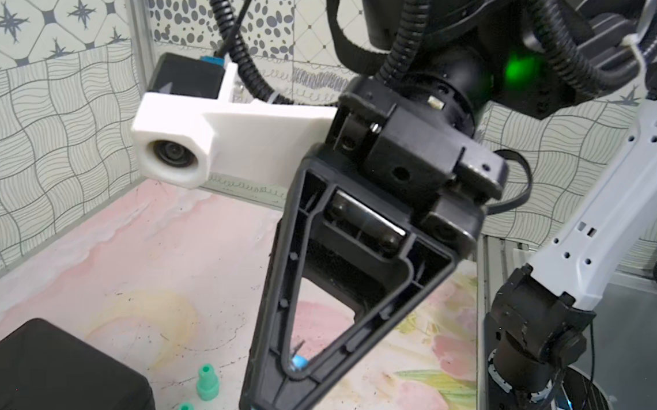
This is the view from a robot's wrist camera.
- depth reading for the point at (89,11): 687 mm
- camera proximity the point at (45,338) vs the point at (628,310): the point at (45,338)
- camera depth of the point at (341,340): 127 mm
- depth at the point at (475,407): 470 mm
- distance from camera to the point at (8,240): 603 mm
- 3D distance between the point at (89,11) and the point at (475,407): 855 mm
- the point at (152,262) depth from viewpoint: 628 mm
